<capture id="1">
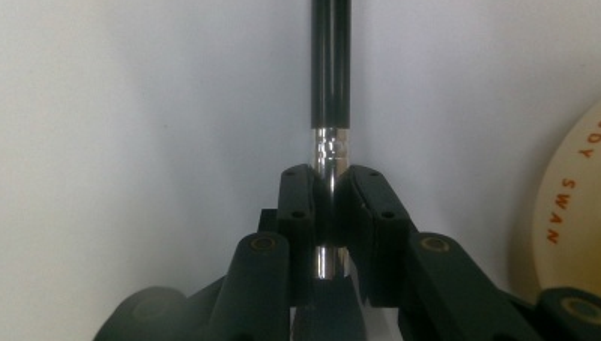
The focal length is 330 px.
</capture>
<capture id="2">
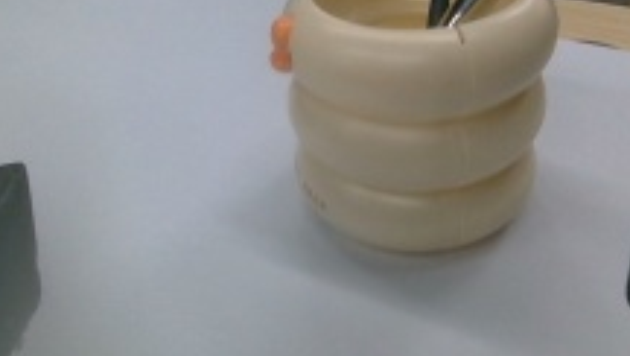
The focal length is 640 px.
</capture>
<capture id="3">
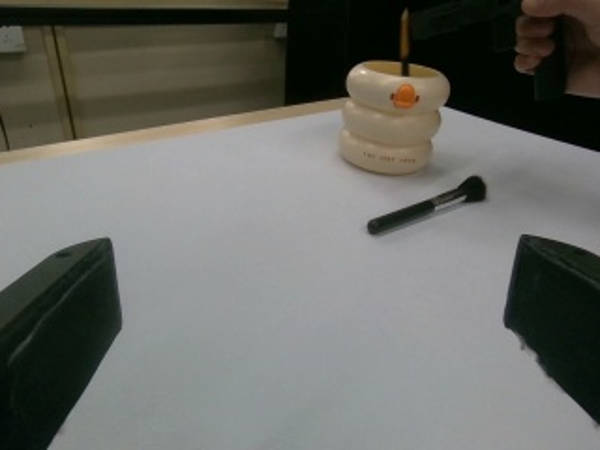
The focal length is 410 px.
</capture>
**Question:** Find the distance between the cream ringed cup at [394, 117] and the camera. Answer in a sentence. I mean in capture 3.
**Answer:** From the lens, the cream ringed cup at [394, 117] is about 40.0 cm away.

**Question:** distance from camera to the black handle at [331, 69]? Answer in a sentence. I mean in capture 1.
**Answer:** The camera sees the black handle at [331, 69] at a depth of 8.1 cm.

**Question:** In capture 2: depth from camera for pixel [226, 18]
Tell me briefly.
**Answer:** The camera is separated from pixel [226, 18] by 45.2 cm.

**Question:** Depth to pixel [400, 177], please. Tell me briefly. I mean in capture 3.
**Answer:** Looking through the camera, pixel [400, 177] is about 43.5 cm away.

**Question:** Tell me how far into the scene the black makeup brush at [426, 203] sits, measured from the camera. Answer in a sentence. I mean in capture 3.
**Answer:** The scene depth at the black makeup brush at [426, 203] is 36.3 cm.

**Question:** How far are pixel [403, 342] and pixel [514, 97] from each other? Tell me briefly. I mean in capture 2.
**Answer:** The straight-line distance between pixel [403, 342] and pixel [514, 97] is 9.6 cm.

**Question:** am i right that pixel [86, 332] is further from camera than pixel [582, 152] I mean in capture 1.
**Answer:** Yes.

